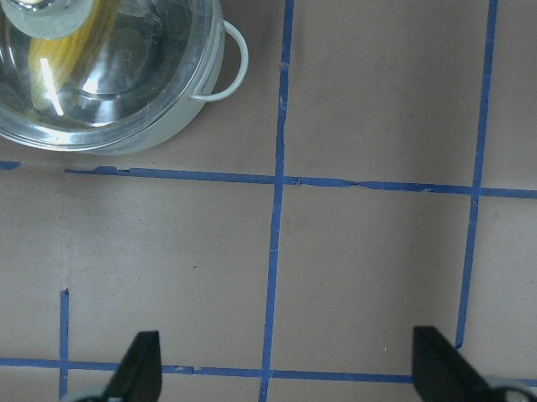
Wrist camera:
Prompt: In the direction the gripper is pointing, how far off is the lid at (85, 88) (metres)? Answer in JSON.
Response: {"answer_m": 0.276}

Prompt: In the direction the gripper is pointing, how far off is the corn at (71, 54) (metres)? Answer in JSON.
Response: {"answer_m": 0.249}

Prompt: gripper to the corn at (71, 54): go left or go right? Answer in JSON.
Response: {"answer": "left"}

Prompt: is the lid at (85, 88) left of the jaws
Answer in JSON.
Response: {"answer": true}

